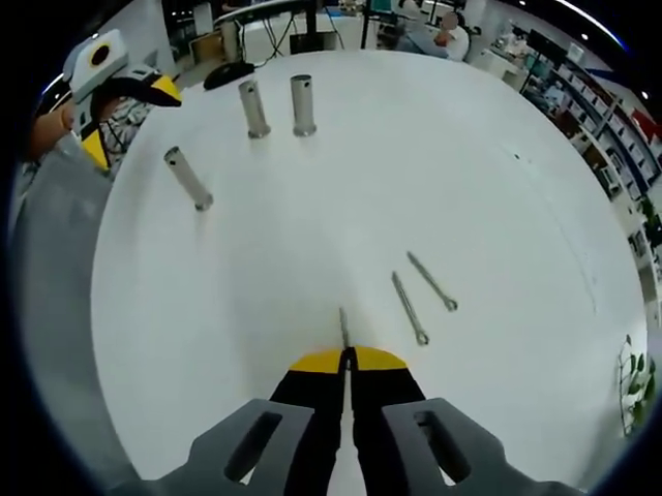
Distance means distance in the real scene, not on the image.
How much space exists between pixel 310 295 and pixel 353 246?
0.146 ft

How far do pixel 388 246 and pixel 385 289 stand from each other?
0.032 meters

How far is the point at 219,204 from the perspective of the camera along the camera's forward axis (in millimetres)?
163

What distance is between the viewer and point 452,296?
0.457ft

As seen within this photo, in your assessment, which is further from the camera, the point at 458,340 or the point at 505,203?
the point at 505,203

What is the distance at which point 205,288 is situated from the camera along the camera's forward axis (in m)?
0.133

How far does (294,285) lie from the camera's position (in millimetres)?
138

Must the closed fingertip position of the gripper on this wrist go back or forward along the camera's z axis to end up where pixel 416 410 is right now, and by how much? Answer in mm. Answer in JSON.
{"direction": "back", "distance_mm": 76}

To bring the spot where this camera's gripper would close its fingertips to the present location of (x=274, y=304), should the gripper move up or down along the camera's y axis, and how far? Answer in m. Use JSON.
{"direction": "up", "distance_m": 0.028}

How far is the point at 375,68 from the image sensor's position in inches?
12.56

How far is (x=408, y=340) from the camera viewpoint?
0.126 metres

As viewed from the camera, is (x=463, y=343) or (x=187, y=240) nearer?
(x=463, y=343)

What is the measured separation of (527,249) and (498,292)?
70mm

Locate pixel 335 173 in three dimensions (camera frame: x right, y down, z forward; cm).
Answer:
(-0.6, -6.7, 18.0)

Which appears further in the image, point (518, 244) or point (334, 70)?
point (334, 70)

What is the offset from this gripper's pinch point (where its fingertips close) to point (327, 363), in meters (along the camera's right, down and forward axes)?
(-0.011, -0.011, -0.035)

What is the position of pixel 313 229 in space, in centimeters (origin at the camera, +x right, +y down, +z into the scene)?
(-2.0, -1.5, 15.6)

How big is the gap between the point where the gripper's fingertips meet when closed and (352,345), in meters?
0.005

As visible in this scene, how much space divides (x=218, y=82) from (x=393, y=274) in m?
0.458

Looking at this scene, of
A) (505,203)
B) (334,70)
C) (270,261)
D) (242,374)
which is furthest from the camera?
(334,70)

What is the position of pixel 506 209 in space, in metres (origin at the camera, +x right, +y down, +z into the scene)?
(0.170, -0.044, 0.178)

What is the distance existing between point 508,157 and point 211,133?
0.399 m

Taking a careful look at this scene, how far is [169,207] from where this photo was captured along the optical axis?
161mm

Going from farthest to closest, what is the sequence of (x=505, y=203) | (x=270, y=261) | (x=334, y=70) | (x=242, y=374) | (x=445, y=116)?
1. (x=334, y=70)
2. (x=445, y=116)
3. (x=505, y=203)
4. (x=270, y=261)
5. (x=242, y=374)

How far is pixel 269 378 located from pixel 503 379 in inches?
6.62

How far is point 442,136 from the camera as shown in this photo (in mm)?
219

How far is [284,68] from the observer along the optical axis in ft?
1.017
